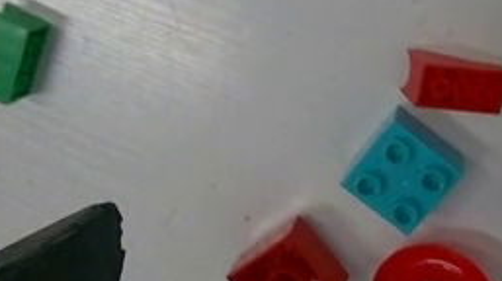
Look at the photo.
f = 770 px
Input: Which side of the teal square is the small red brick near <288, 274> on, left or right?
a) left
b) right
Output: a
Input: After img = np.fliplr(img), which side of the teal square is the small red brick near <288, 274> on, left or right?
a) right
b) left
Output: a
